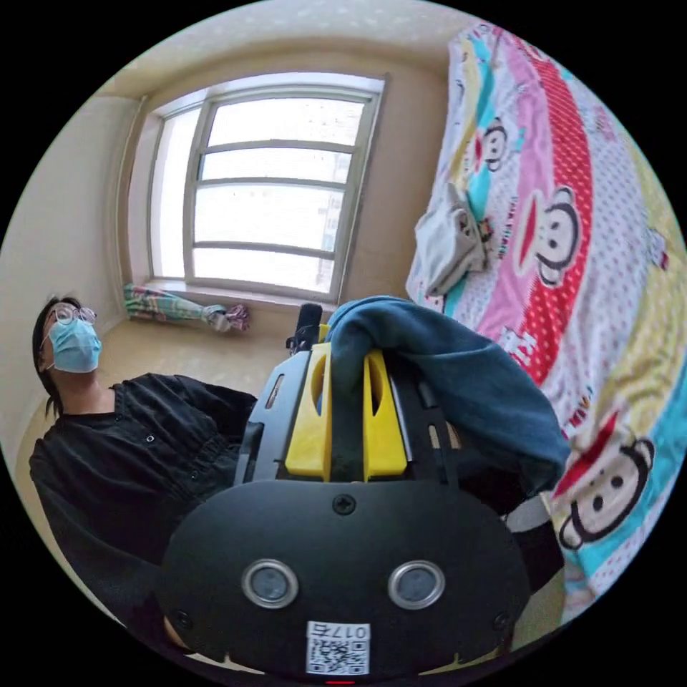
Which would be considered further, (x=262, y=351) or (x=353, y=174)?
(x=262, y=351)

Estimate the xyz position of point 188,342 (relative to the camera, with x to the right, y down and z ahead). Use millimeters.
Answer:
(-1197, -60, 1282)

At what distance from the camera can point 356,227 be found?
113.0 cm

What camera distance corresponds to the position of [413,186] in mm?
923

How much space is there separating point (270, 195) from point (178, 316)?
45.82 inches

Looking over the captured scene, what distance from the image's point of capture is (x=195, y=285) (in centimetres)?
143.1

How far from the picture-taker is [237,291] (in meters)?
1.439

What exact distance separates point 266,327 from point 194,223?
1.099 meters

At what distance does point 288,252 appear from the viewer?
1.369 meters

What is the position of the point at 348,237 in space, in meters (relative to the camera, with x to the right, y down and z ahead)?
(0.041, -0.755, 1.227)

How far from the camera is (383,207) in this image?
3.393 feet

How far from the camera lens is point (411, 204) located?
0.998 meters

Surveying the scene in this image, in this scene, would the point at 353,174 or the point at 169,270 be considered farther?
the point at 169,270

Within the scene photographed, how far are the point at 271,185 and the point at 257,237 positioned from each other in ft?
1.337

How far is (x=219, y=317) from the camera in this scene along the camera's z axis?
1276 millimetres

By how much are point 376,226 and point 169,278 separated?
1900 millimetres

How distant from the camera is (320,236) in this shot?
130.8 centimetres

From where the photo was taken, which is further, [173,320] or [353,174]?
[173,320]

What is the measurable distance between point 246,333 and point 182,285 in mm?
784

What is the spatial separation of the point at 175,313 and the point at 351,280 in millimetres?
1398

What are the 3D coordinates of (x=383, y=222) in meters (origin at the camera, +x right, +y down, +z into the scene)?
(0.254, -0.803, 1.095)
